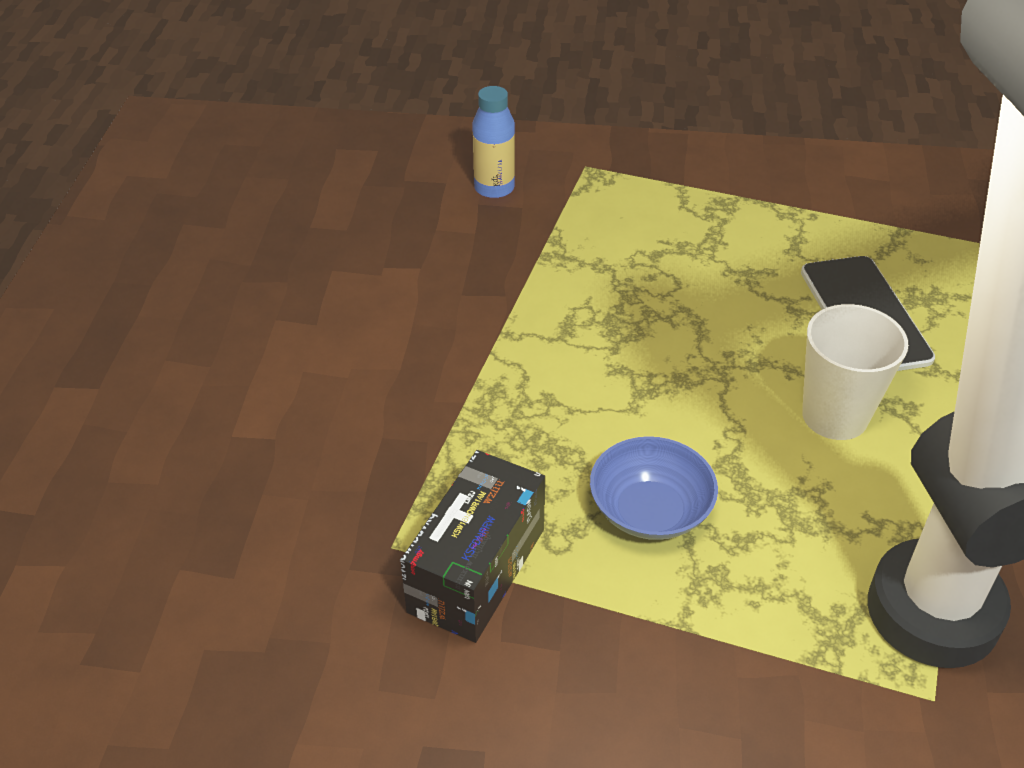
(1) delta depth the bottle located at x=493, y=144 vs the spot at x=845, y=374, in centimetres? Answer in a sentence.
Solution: The distance from the camera to the bottle located at x=493, y=144 exceeds that to the spot at x=845, y=374 by 26.9cm.
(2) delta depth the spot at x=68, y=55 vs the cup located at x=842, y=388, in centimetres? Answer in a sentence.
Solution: The distance from the camera to the spot at x=68, y=55 exceeds that to the cup located at x=842, y=388 by 180.4cm.
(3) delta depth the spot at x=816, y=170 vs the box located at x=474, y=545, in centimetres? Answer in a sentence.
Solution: The distance from the camera to the spot at x=816, y=170 exceeds that to the box located at x=474, y=545 by 44.9cm.
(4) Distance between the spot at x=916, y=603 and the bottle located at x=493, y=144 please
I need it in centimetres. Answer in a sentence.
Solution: The vector from the spot at x=916, y=603 to the bottle located at x=493, y=144 has a length of 63.1cm.
